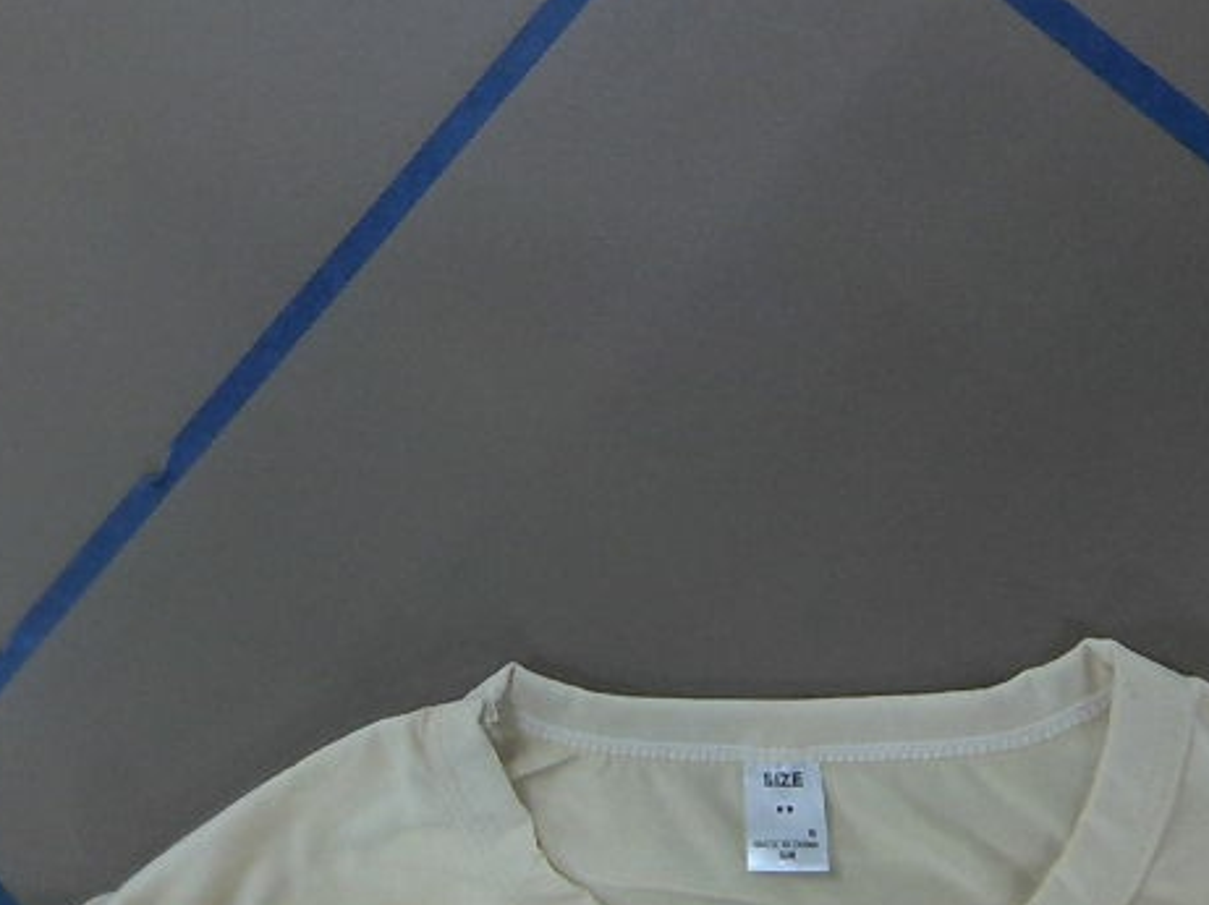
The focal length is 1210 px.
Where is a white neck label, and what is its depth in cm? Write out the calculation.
Location: (781, 791)
Edges: (783, 763), (788, 873)
Size in pixels = √((788 - 783)² + (873 - 763)²) = 110 px
Real size ≈ 2.7 cm
Depth = focal length × real size / size in pixels = 1210 × 2.7 / 110 = 29.7 cm
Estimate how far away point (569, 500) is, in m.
0.331
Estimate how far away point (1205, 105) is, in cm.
30.2
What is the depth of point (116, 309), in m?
0.366
